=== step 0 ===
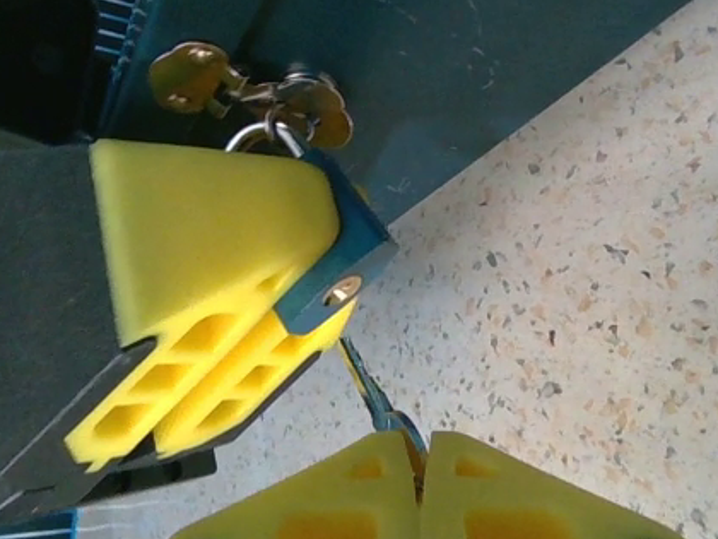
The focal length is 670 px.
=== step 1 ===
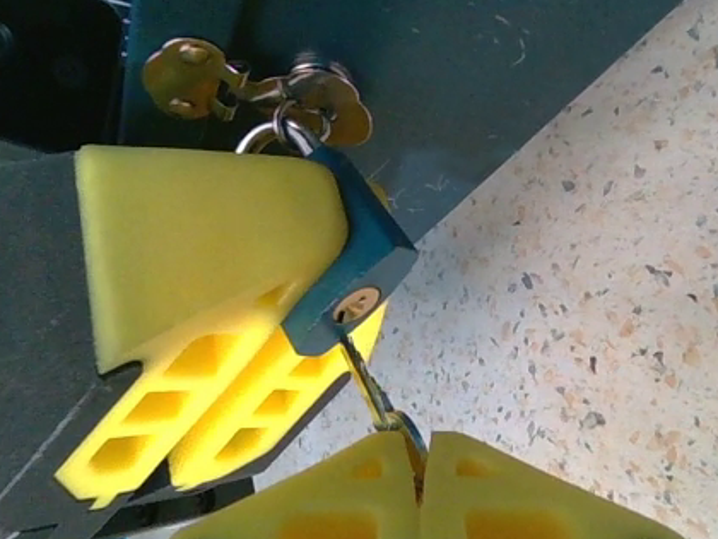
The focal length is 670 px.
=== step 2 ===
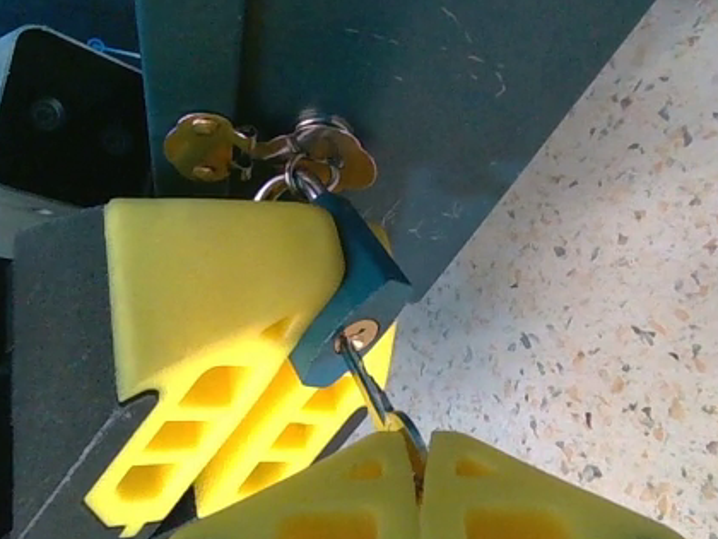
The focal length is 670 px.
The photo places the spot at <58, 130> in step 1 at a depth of 0.16 meters.
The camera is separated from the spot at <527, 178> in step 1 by 0.17 meters.
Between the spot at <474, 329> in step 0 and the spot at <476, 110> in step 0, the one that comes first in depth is the spot at <476, 110> in step 0.
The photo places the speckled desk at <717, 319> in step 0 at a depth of 0.12 meters.
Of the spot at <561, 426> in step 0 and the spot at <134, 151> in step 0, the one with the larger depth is the spot at <561, 426> in step 0.
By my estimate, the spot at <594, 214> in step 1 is 0.15 meters from the camera.
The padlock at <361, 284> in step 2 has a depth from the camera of 0.10 meters.
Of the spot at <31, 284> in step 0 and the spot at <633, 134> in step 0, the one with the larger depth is the spot at <633, 134> in step 0.
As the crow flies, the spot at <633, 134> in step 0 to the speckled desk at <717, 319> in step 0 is 0.04 meters.
